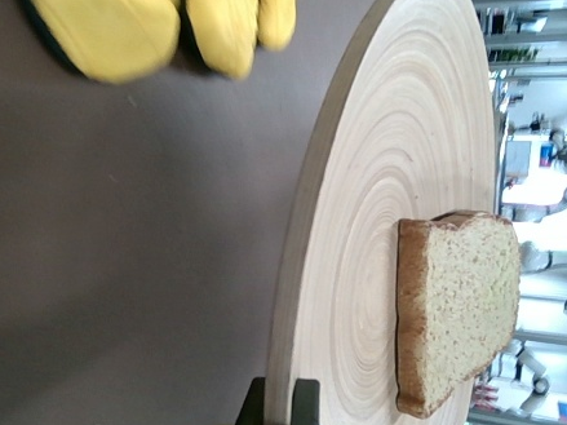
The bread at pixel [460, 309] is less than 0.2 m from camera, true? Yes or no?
no

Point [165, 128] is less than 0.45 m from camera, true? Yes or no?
yes

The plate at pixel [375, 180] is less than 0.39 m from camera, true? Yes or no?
yes

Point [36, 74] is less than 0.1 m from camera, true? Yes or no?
no

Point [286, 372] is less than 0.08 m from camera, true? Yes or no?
no

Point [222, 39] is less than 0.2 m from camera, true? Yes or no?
no

